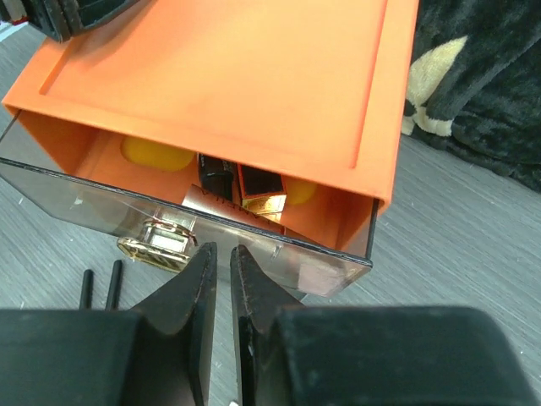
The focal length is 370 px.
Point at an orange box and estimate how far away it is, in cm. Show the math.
Location: (259, 84)
Endpoints: (18, 77), (399, 128)
Size in the image = √((399 - 18)² + (128 - 77)²) = 384 px
True size ≈ 16.0 cm
Distance from the camera = focal length × true size / size in the image = 370 × 16.0 / 384 = 15.4 cm
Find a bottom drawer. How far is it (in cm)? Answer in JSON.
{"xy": [129, 206], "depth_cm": 16.7}
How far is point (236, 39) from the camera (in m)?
0.167
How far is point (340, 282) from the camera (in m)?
0.165
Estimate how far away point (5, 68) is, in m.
0.454
